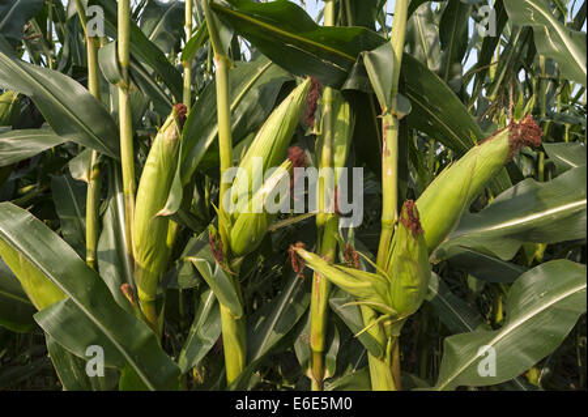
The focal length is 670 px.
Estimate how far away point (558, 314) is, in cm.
71.5
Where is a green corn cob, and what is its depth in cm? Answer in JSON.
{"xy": [149, 212], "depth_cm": 78.7}
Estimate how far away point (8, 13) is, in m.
1.040
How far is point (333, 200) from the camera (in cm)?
77.1
